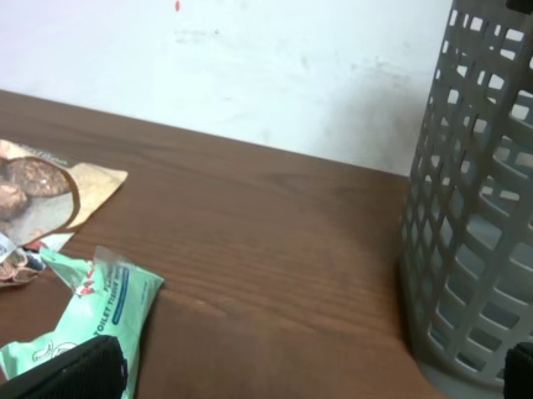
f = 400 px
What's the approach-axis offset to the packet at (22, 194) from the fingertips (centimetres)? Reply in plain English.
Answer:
In the gripper's forward direction, the gap from the tips to the packet at (22, 194) measures 25.3 centimetres.
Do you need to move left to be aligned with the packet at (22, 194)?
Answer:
yes
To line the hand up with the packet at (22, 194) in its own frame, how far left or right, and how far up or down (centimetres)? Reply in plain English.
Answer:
The alignment correction needed for the packet at (22, 194) in gripper coordinates is 25.8 centimetres left and 6.3 centimetres down.
